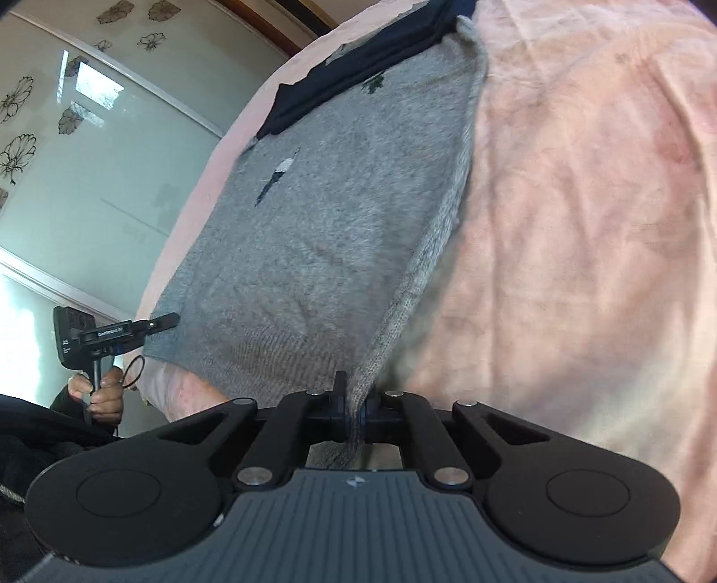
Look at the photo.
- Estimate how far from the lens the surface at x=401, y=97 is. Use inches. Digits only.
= 9.9
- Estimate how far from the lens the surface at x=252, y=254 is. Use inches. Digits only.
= 11.8
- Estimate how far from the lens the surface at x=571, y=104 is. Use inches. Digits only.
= 4.9
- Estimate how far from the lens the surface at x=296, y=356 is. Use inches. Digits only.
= 7.2
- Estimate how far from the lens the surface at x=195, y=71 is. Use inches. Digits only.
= 40.2
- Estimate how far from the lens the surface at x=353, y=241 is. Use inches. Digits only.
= 8.1
